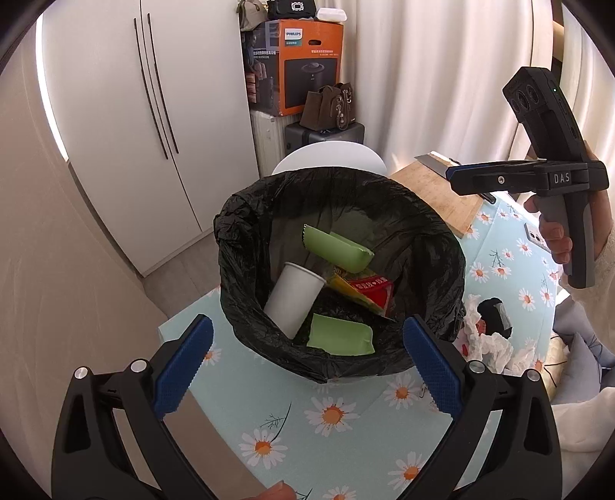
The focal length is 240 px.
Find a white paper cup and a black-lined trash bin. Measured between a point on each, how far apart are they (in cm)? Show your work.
White paper cup: pixel (294, 298), depth ≈ 29.5 cm
Black-lined trash bin: pixel (246, 215), depth ≈ 24.3 cm
Gap in the image plane ≈ 10.8 cm
Depth gap = 29.5 - 24.3 = 5.2 cm
Straight-line distance = sqrt(gap in the image plane^2 + depth gap^2) = sqrt(10.8^2 + 5.2^2) = 12.0 cm
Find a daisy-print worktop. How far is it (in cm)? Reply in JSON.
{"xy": [331, 431], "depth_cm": 24.4}
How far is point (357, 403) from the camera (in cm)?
26.9
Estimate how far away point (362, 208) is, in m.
0.325
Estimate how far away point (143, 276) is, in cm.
125.9
